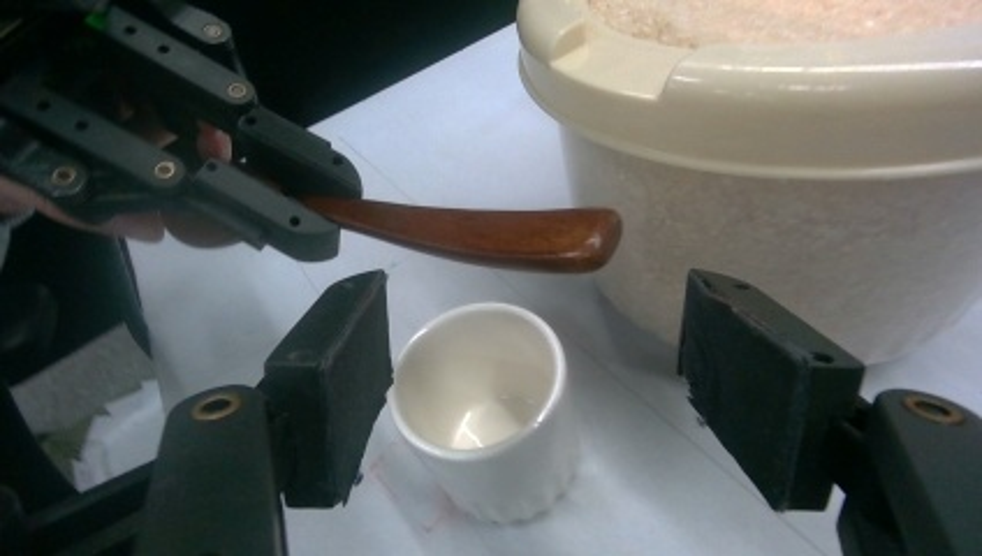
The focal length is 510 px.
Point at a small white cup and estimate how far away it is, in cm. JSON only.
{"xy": [478, 399], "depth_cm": 22.9}
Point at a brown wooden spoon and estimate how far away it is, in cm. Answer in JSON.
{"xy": [563, 239], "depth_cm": 10.5}
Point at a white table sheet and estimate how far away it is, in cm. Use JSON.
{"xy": [448, 140], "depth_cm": 42.2}
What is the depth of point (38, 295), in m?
0.345
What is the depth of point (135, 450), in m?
1.006
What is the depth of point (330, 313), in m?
0.083
